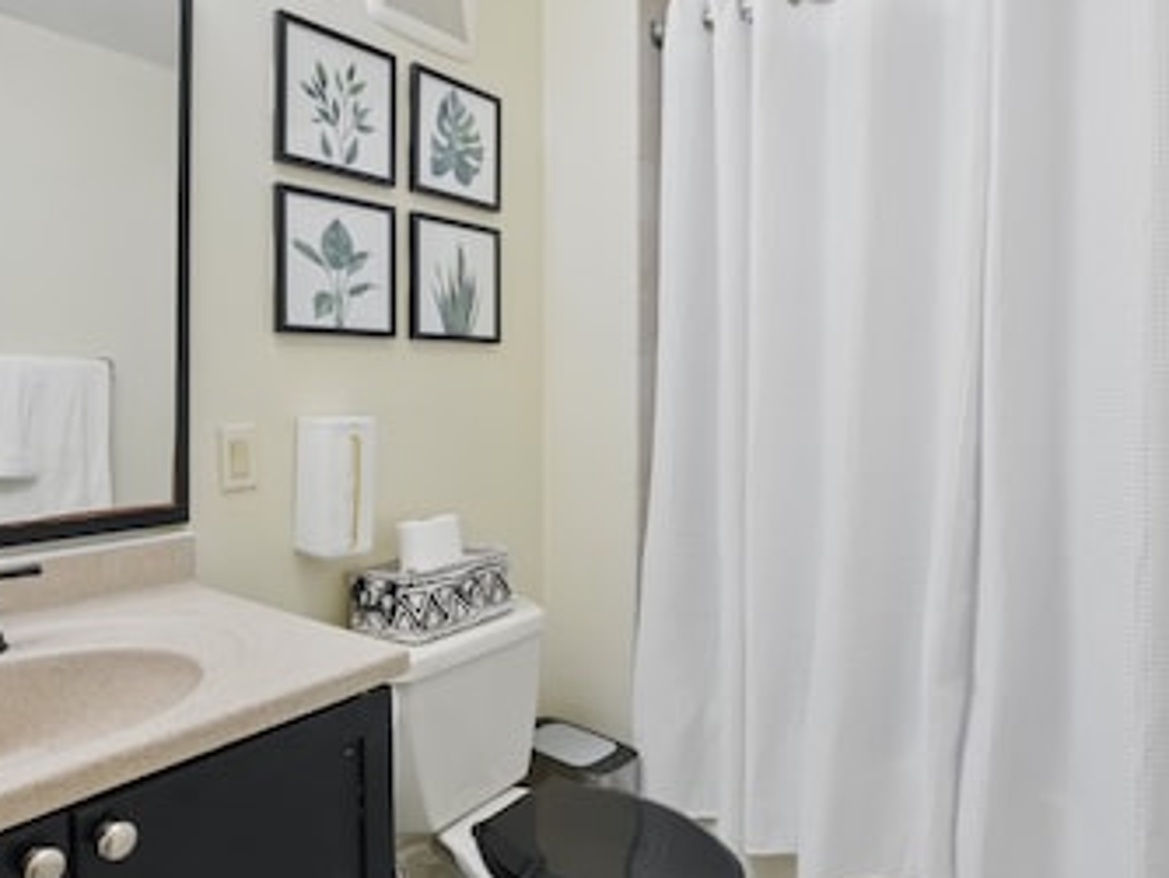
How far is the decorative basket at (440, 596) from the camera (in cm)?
142.9
